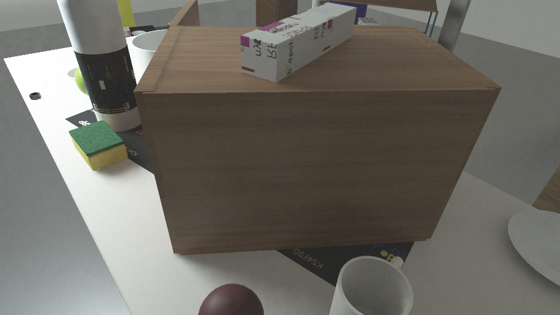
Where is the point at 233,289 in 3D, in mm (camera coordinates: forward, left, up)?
(330, 46, -130)

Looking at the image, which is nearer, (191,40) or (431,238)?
(191,40)

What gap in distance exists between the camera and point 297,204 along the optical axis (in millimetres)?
397

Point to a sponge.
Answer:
(99, 144)

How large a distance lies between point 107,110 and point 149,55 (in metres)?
0.196

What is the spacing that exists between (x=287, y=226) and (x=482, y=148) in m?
2.223

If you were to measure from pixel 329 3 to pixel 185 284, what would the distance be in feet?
1.304

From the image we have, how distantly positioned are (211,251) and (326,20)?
1.031ft

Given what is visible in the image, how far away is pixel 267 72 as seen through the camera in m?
0.320

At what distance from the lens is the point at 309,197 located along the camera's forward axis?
15.45 inches

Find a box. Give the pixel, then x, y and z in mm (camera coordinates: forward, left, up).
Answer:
(295, 40), at (324, -15, 113)

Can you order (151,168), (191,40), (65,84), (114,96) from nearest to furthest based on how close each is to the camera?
(191,40), (151,168), (114,96), (65,84)

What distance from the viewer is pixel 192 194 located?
0.372 meters

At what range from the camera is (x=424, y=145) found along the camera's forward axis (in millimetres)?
362

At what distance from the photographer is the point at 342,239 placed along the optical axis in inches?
17.59

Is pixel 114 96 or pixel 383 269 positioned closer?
pixel 383 269

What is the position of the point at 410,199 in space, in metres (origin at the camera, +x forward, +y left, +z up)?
(0.412, -0.161, -0.051)

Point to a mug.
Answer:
(372, 288)

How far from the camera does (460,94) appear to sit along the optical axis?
1.076 feet

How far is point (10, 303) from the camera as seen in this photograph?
1.251 metres
